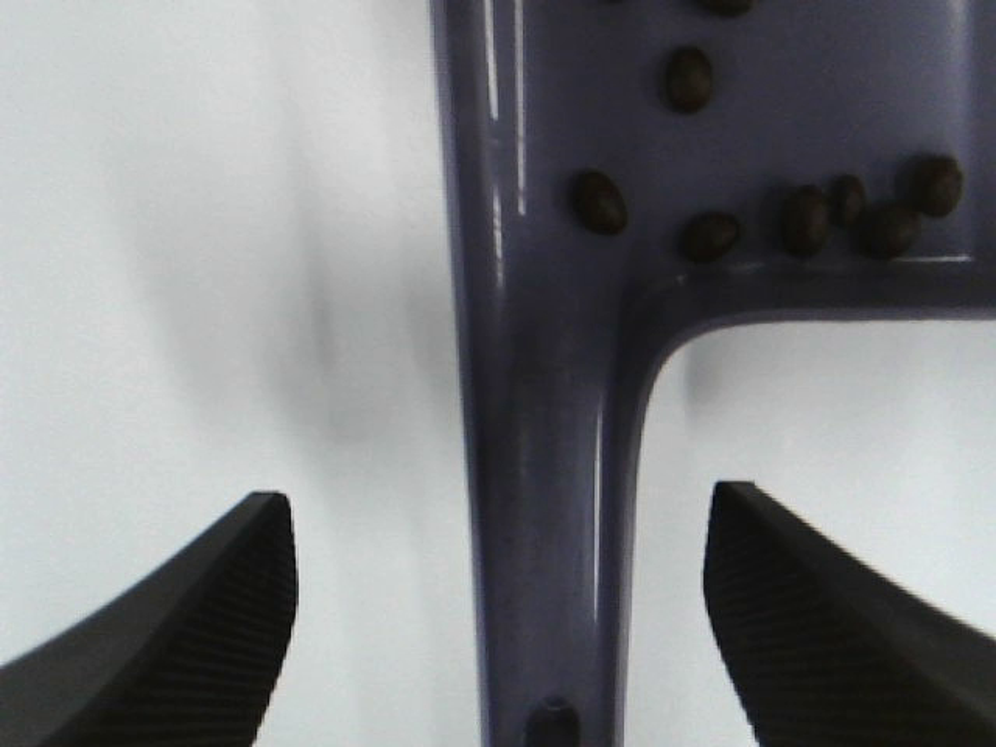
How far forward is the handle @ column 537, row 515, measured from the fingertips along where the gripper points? 26 mm
